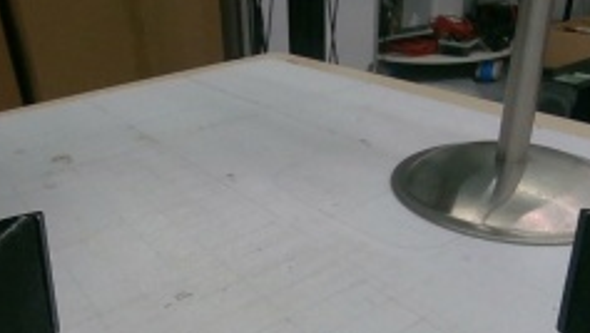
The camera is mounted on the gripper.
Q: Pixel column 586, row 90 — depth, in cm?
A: 158.6 cm
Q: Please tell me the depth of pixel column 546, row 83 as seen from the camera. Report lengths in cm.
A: 163.9 cm
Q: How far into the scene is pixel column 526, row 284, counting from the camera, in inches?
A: 10.5 in
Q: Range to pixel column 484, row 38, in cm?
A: 313.0 cm
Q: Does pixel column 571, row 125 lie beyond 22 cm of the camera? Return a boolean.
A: True
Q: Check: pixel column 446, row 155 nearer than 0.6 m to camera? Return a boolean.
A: True
